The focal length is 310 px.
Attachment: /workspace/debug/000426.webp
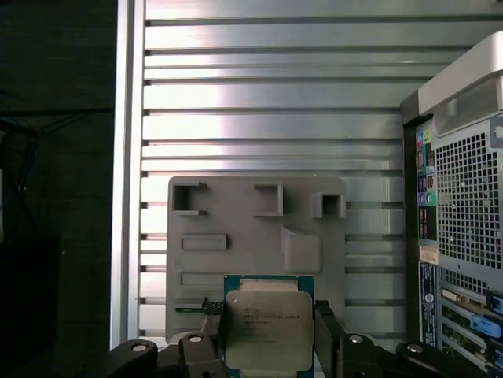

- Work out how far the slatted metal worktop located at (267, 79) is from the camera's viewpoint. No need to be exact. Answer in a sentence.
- Measured from the camera, the slatted metal worktop located at (267, 79) is 16 inches away.
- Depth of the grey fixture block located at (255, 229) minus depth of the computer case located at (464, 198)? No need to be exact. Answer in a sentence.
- The grey fixture block located at (255, 229) is farther from the camera than the computer case located at (464, 198) by 4 inches.
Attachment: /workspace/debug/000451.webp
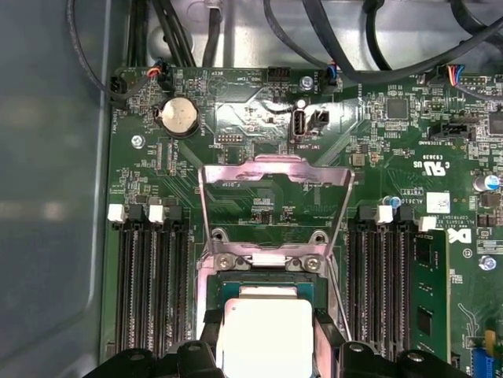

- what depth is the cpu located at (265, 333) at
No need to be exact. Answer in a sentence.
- In this image, the depth of the cpu located at (265, 333) is roughly 6 inches.
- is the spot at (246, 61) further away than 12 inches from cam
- nope
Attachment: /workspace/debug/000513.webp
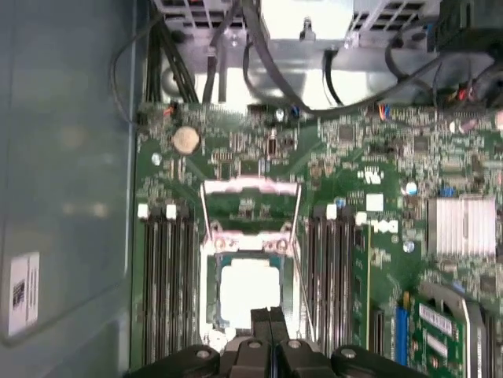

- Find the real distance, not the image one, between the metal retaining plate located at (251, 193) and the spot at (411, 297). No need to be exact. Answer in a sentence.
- The distance separating the metal retaining plate located at (251, 193) and the spot at (411, 297) is roughly 5 inches.
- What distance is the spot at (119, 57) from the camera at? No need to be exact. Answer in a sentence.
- The spot at (119, 57) has a depth from the camera of 8 inches.
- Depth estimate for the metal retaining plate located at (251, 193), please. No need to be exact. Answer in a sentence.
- The camera depth at the metal retaining plate located at (251, 193) is 9 inches.
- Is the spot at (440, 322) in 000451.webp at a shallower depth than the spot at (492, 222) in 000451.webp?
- yep
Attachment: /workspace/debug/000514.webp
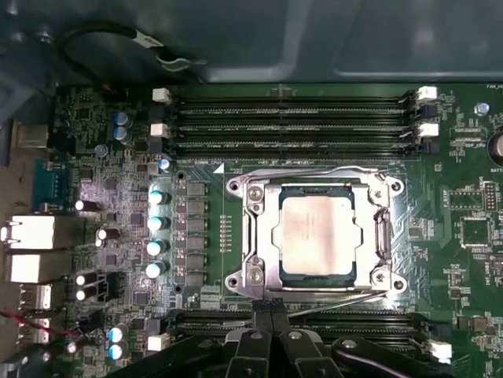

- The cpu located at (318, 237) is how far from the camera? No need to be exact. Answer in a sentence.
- The estimated depth of the cpu located at (318, 237) from the camera is 7 inches.
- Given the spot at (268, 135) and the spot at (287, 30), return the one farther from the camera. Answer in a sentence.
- Comparing the spot at (268, 135) with the spot at (287, 30), the object at greater depth is the spot at (268, 135).
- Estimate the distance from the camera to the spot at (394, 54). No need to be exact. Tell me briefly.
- The spot at (394, 54) sits 6 inches from the camera.
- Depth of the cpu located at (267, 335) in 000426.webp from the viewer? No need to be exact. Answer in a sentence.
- The cpu located at (267, 335) in 000426.webp appears at a camera distance of 6 inches.
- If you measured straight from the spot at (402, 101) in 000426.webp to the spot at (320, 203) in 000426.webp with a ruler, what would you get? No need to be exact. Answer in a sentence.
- The spot at (320, 203) in 000426.webp lies at a distance from the spot at (402, 101) in 000426.webp of about 7 inches.
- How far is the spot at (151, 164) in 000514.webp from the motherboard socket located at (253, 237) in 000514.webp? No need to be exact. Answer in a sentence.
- The Euclidean distance from the spot at (151, 164) in 000514.webp to the motherboard socket located at (253, 237) in 000514.webp measures 3 inches.
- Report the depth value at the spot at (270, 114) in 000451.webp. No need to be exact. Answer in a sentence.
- The z-distance from the camera to the spot at (270, 114) in 000451.webp is 7 inches.
